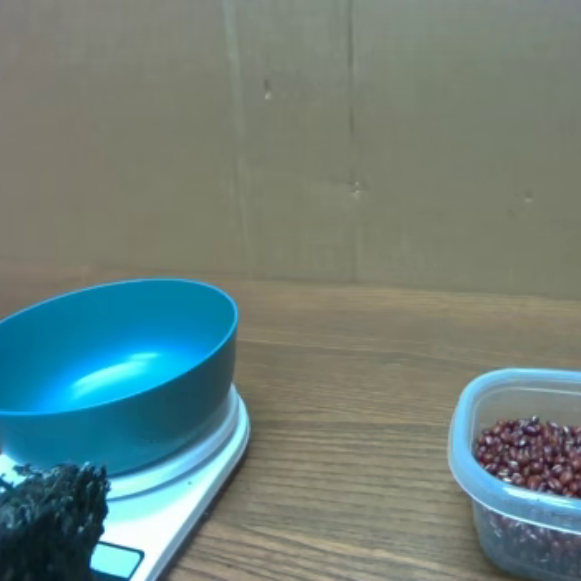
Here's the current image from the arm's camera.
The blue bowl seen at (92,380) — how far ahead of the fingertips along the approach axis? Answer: 26.1 cm ahead.
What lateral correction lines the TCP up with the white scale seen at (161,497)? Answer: 12.5 cm left to line up with the white scale seen at (161,497).
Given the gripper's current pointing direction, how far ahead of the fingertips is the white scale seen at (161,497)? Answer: Looks like 16.8 cm.
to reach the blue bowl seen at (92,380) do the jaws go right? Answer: No
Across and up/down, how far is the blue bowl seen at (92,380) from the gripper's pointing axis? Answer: Aligning the claw with the blue bowl seen at (92,380) in the gripper frame takes 20.7 cm left and 15.0 cm down.
